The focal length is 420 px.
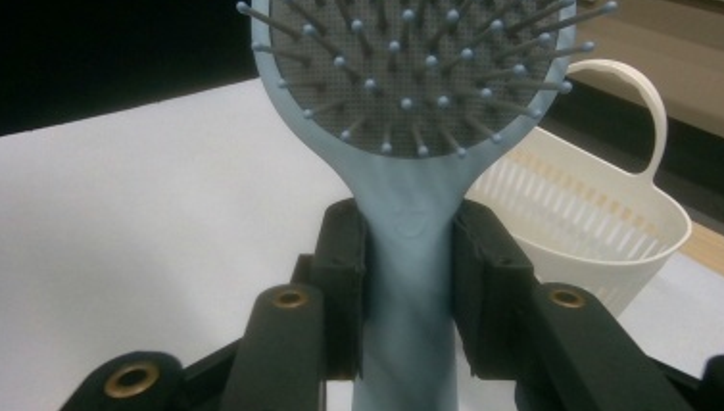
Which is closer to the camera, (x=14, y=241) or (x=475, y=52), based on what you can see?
(x=475, y=52)

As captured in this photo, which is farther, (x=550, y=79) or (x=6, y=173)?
(x=6, y=173)

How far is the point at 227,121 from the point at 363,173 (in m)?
0.406

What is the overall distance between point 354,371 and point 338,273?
1.9cm

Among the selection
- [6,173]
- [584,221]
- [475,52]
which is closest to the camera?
[475,52]

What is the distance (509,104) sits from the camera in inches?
3.17

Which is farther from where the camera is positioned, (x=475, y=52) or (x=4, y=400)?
(x=4, y=400)

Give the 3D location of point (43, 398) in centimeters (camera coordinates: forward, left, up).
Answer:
(22.1, 16.9, -10.2)

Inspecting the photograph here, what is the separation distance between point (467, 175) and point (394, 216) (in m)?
0.017

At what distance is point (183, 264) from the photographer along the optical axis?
0.299 meters

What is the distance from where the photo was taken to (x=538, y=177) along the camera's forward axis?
0.304 meters

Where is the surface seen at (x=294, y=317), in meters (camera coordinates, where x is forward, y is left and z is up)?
(0.065, 0.010, -0.018)

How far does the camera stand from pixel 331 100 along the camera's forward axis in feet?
0.275

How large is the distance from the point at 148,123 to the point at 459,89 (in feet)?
1.436

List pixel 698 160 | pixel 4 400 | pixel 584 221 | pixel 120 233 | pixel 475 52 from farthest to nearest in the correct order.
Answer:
pixel 698 160
pixel 120 233
pixel 584 221
pixel 4 400
pixel 475 52

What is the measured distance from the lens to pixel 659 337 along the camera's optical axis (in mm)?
284

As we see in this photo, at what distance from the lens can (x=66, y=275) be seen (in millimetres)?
283

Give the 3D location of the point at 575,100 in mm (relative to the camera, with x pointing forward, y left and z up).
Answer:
(2018, -1044, 513)

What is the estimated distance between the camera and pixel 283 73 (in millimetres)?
84

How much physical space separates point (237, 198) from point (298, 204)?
0.174ft

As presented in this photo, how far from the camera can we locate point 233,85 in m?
0.526

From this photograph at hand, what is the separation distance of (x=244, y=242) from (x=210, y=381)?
10.38 inches

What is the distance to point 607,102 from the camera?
1930 mm
